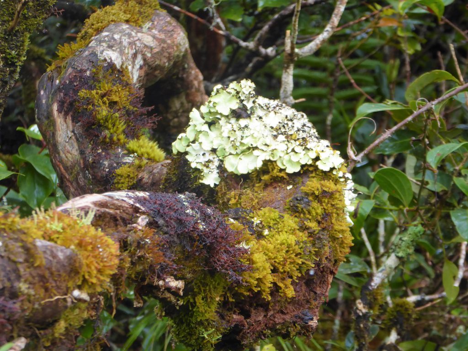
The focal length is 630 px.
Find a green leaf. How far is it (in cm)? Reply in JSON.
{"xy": [377, 109], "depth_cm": 71.7}
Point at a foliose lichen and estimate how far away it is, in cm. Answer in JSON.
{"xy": [255, 138], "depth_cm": 59.2}
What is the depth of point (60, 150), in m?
0.60
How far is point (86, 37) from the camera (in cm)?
64.7
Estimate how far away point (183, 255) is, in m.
0.49
